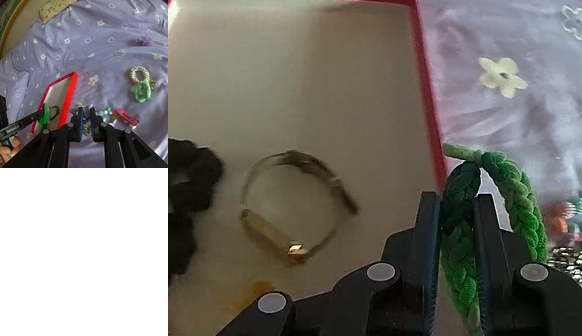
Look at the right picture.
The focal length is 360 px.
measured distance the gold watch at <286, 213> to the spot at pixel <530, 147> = 0.176 metres.
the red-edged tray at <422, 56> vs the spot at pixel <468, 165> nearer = The spot at pixel <468, 165>.
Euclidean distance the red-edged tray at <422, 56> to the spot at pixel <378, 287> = 0.184 metres.
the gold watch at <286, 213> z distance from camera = 0.196 metres.
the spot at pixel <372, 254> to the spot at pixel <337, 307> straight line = 0.119 metres.
